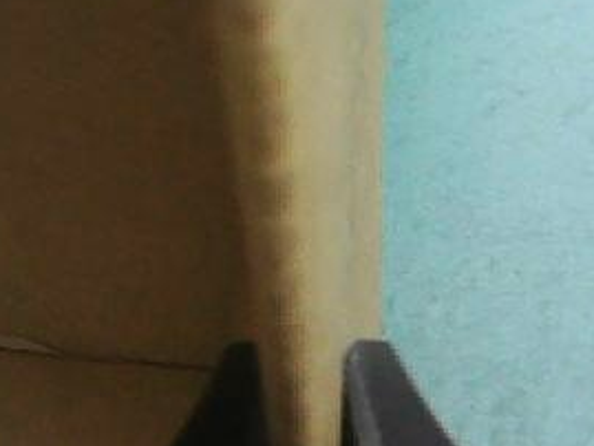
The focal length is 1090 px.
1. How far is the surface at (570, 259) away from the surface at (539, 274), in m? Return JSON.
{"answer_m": 0.009}
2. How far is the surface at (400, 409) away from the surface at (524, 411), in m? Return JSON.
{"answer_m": 0.157}
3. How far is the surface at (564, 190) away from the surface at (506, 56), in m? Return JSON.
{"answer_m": 0.048}
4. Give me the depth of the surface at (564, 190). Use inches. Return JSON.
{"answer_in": 11.1}
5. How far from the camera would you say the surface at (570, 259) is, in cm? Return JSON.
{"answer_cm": 27.2}
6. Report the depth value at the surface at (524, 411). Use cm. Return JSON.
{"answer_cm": 25.2}
